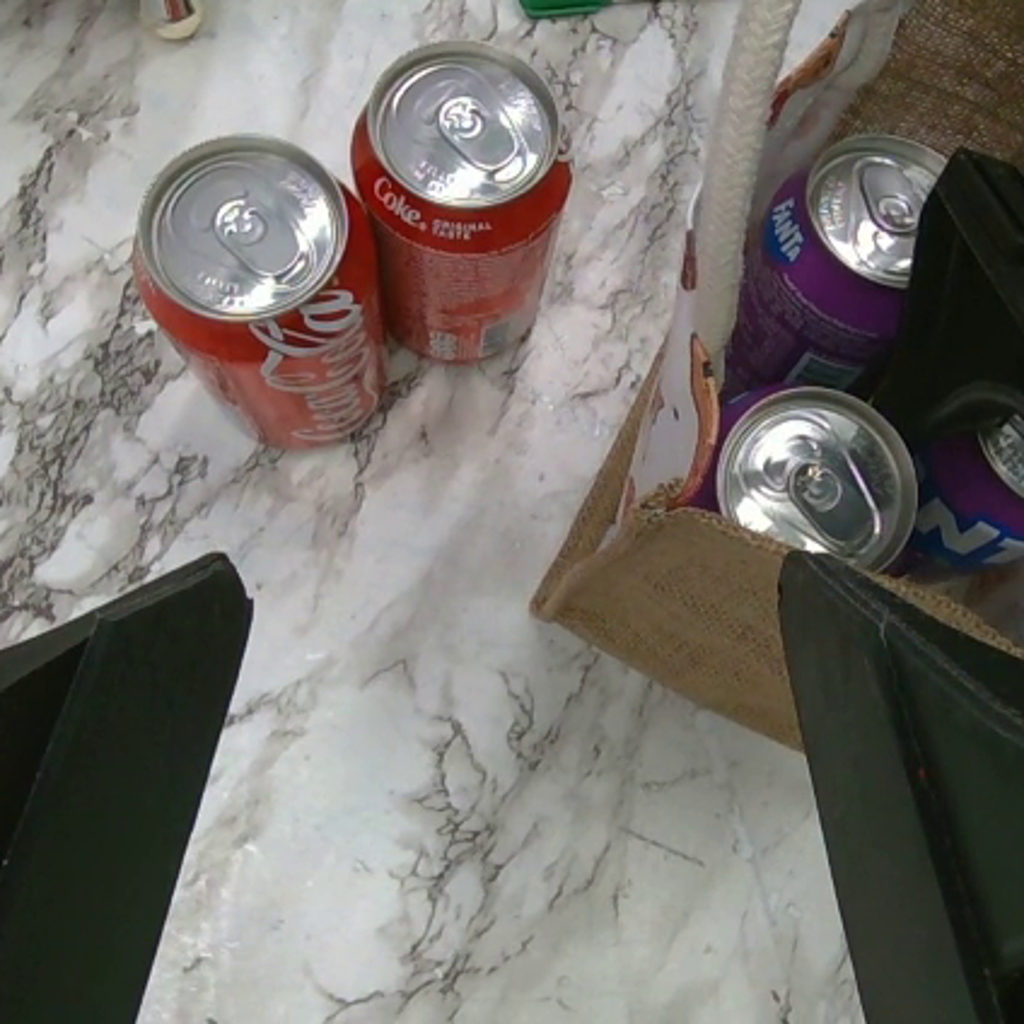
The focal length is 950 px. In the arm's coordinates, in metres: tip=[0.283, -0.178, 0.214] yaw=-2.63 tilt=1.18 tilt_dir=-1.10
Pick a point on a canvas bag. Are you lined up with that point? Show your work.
Canvas bag: pixel (1013, 47)
Spot straight below the gripper: (477, 677)
Offset right in the image ≈ 0.158 m
Offset up in the image ≈ 0.180 m
Image right, in the arm's axes = (cos(yaw), sin(yaw)) = (cos(-2.63), sin(-2.63)) = (-0.872, -0.490)
Image up, in the arm's axes = (-sin(yaw), cos(yaw)) = (0.490, -0.872)
Move = offset right × image right + offset up × image up = 0.158 × (-0.872, -0.490) + 0.180 × (0.490, -0.872) = (-0.050, -0.234) m
New position = tip + move = (0.283, -0.178) + (-0.050, -0.234) = (0.233, -0.412) m
Length of the move = √((-0.050)² + (-0.234)²) = 0.239 m
Lined up (within 0.02 m)? 0.239 ≥ 0.02, so no
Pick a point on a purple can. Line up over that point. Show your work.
Purple can: pixel (829, 257)
Spot straight below the gripper: (477, 677)
Offset right in the image ≈ 0.094 m
Offset up in the image ≈ 0.106 m
Image right, in the arm's axes = (cos(yaw), sin(yaw)) = (cos(-2.63), sin(-2.63)) = (-0.872, -0.490)
Image up, in the arm's axes = (-sin(yaw), cos(yaw)) = (0.490, -0.872)
Move = offset right × image right + offset up × image up = 0.094 × (-0.872, -0.490) + 0.106 × (0.490, -0.872) = (-0.030, -0.138) m
New position = tip + move = (0.283, -0.178) + (-0.030, -0.138) = (0.253, -0.316) m
Length of the move = √((-0.030)² + (-0.138)²) = 0.141 m
Lined up before the move (within 0.02 m)? 0.141 ≥ 0.02, so no
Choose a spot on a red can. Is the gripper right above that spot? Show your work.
Red can: pixel (254, 252)
Spot straight below the gripper: (477, 677)
Offset right in the image ≈ -0.063 m
Offset up in the image ≈ 0.098 m
Image right, in the arm's axes = (cos(yaw), sin(yaw)) = (cos(-2.63), sin(-2.63)) = (-0.872, -0.490)
Image up, in the arm's axes = (-sin(yaw), cos(yaw)) = (0.490, -0.872)
Move = offset right × image right + offset up × image up = -0.063 × (-0.872, -0.490) + 0.098 × (0.490, -0.872) = (0.103, -0.055) m
New position = tip + move = (0.283, -0.178) + (0.103, -0.055) = (0.386, -0.233) m
Length of the move = √(0.103² + (-0.055)²) = 0.117 m
Lined up (within 0.02 m)? 0.117 ≥ 0.02, so no
